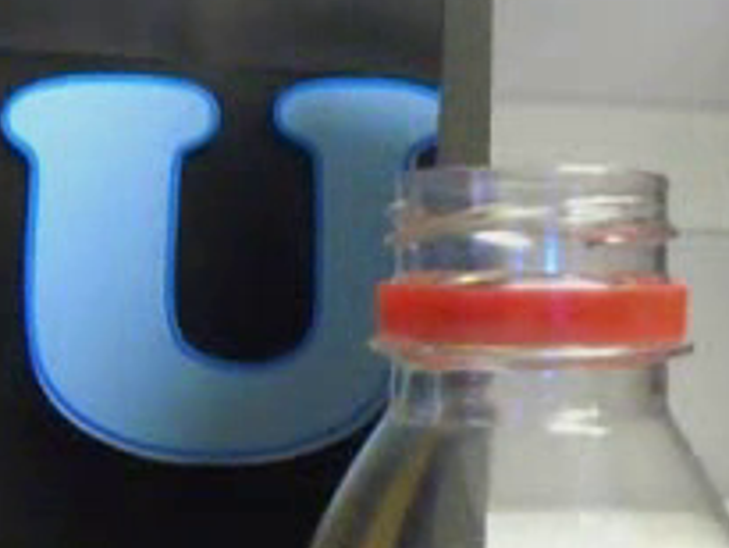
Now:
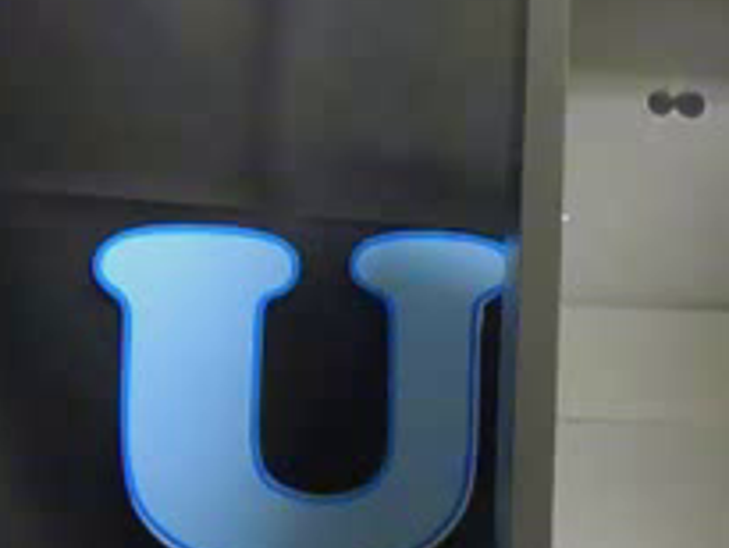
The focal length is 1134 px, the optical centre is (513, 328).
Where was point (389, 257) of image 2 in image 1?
[314, 105]
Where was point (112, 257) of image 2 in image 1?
[21, 110]
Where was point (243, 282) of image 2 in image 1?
[159, 132]
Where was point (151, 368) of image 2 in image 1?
[59, 225]
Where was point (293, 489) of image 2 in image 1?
[211, 356]
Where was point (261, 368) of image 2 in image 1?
[177, 222]
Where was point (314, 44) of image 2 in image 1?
out of view
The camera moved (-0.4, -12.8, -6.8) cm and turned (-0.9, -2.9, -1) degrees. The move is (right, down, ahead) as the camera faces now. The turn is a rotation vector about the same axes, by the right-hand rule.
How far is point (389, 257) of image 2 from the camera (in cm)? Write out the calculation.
Match in image 1: (314, 105)
Lens distortion: too large to triangulate
Estimated depth ≈ 81.3 cm
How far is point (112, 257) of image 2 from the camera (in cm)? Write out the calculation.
Match in image 1: (21, 110)
Lens distortion: too large to triangulate
Estimated depth ≈ 80.0 cm
